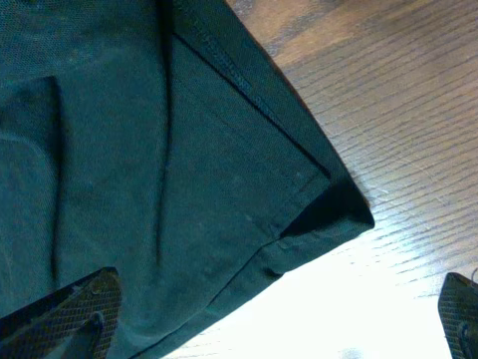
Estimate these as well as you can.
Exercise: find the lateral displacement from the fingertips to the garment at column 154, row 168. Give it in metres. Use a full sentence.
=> I need to move sideways to line up with the garment at column 154, row 168, and the move is 0.072m to the left.
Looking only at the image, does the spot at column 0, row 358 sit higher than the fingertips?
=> No.
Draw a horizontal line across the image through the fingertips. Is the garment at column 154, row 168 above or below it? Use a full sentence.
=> In the image, the garment at column 154, row 168 is above the fingertips.
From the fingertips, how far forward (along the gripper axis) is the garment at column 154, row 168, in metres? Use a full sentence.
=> Along the tool axis, the garment at column 154, row 168 sits beyond the tool tip by 0.096m.
